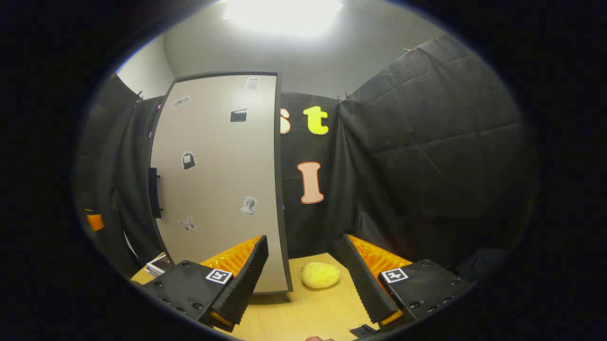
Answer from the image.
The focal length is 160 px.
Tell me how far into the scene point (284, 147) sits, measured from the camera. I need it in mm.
around 1232 mm
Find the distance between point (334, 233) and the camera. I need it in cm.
around 108.3 cm
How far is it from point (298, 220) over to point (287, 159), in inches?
around 22.4 in
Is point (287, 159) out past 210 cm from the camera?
no
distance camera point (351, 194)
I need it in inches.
around 43.9 in
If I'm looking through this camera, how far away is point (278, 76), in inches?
around 16.5 in
